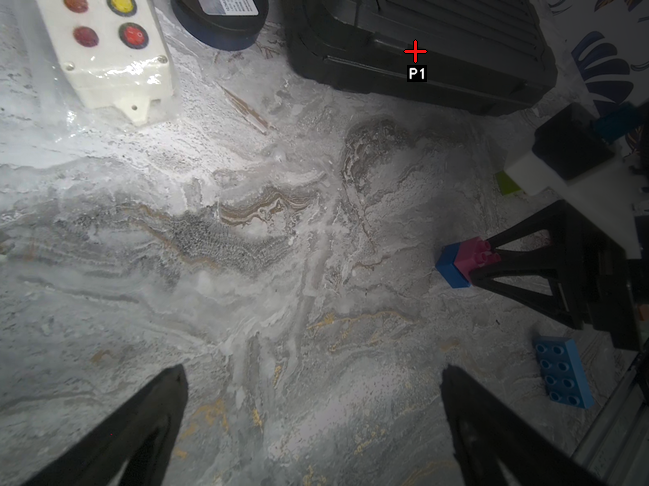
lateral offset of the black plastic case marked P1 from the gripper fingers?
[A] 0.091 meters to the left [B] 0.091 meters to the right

B

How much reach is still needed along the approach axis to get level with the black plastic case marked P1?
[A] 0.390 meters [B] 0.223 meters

B

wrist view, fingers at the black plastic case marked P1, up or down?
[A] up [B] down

A

